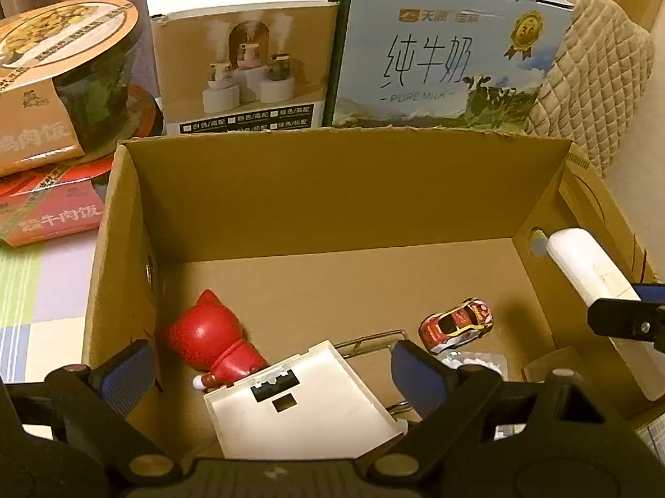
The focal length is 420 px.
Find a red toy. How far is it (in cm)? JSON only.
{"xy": [207, 335], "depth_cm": 25.7}
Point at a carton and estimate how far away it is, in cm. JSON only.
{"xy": [242, 31], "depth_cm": 25.7}
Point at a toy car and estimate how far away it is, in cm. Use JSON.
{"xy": [448, 330], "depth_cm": 28.7}
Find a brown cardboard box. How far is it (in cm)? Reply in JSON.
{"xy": [320, 234], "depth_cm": 32.4}
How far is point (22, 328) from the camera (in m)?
0.291
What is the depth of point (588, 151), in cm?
62.2
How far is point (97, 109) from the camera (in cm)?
26.0
